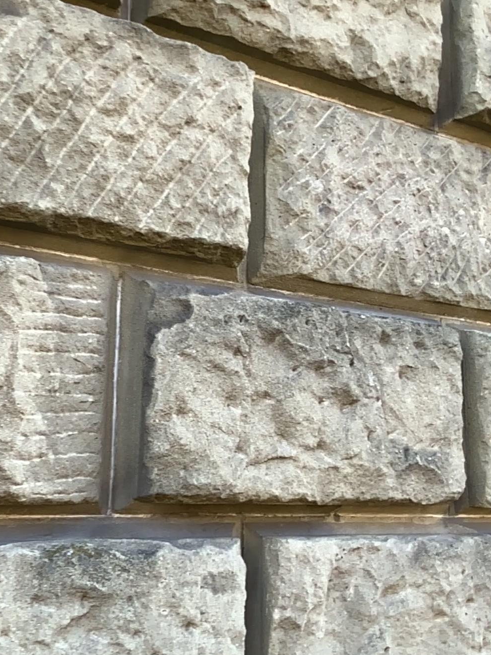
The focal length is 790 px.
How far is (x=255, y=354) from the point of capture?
160cm

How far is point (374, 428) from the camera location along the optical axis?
68.6 inches

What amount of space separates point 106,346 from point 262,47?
788 mm

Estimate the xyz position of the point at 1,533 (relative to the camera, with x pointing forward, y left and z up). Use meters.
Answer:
(1.33, 0.42, -0.35)

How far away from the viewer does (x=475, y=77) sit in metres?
2.18

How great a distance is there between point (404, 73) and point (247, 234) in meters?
0.68

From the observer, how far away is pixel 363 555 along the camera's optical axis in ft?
5.56

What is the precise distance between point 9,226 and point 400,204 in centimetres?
99

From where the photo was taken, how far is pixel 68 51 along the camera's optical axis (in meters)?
1.49

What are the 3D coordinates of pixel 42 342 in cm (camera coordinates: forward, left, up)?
(140, 36, -3)

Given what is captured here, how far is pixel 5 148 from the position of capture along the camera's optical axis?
140 centimetres

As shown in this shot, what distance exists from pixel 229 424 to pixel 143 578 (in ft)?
1.09

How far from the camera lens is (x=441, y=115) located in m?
2.16

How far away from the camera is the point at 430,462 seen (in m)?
1.83

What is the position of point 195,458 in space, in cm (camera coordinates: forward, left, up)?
(149, 9, -25)

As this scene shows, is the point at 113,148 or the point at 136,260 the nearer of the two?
the point at 113,148

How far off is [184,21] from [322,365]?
2.61 ft

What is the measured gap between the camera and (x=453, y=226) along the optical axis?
2066mm

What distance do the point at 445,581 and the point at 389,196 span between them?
0.91m
